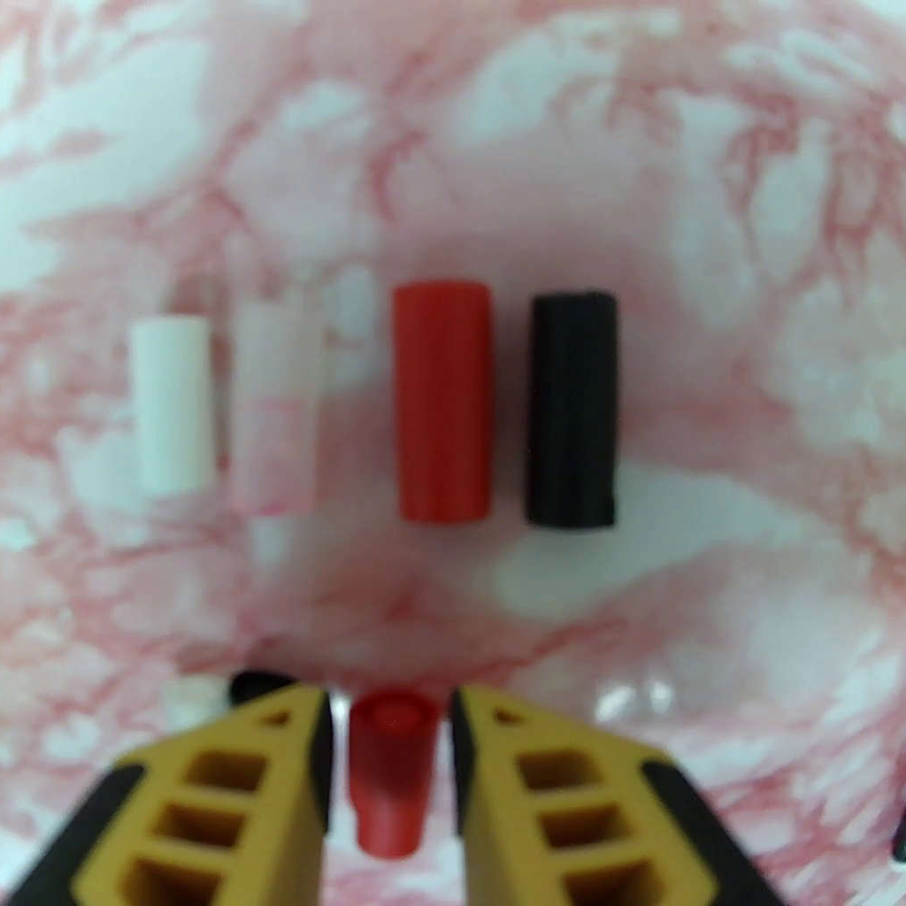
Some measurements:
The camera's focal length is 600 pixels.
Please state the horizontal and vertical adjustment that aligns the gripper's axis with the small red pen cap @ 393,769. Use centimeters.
0.2 left, 1.7 down
